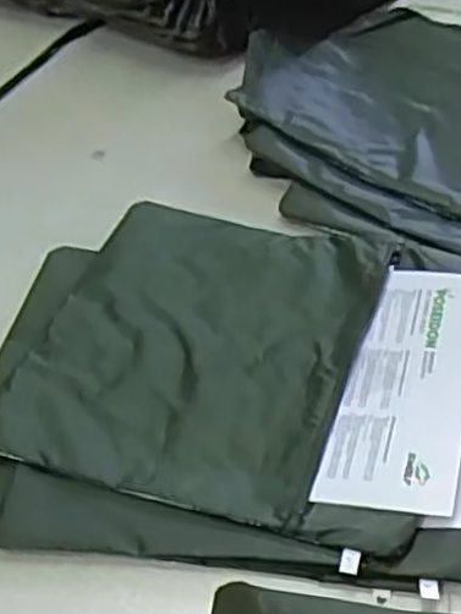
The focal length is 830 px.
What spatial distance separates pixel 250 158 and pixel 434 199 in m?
0.167

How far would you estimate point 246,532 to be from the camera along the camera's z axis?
1.610ft

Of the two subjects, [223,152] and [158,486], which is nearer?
[158,486]

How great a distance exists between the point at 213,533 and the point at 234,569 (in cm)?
2.6

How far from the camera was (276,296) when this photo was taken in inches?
25.25

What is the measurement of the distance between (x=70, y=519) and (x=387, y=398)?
0.219 m

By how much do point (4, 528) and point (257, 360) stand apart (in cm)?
20.1

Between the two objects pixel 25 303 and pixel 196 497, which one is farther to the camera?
pixel 25 303

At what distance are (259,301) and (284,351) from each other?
5.7 centimetres

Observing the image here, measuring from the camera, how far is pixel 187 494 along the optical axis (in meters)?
0.519

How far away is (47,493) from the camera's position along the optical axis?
530 mm

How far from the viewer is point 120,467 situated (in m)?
0.541

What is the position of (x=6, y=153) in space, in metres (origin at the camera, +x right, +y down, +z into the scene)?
(-0.199, -0.136, 0.797)

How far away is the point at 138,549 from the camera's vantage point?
0.495 metres

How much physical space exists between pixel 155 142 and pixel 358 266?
10.19 inches

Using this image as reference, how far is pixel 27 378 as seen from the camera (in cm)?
59.2

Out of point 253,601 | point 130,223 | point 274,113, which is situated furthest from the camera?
point 274,113

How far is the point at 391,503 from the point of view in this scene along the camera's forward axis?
490 mm

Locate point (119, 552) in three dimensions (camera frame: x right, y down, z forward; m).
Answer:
(-0.067, 0.148, 0.496)

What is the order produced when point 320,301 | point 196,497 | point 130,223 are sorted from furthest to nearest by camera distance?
1. point 130,223
2. point 320,301
3. point 196,497

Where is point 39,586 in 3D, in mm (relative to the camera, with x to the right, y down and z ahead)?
(-113, 166, 491)

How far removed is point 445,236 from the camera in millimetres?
663

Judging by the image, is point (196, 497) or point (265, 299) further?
point (265, 299)
